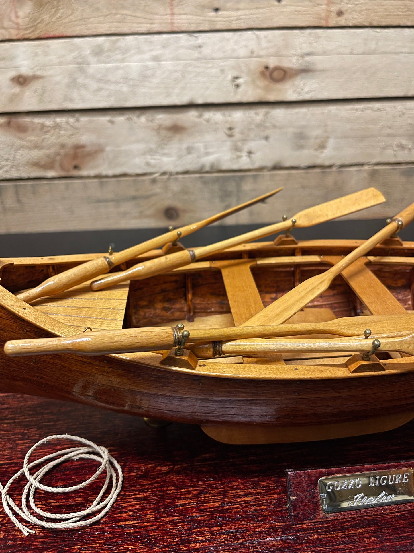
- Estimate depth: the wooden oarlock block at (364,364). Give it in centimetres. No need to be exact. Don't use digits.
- thirty-three centimetres
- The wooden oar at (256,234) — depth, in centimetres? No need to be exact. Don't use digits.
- forty-three centimetres
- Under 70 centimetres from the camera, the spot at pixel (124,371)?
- yes
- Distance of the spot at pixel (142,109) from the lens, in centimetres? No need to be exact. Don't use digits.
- forty-seven centimetres
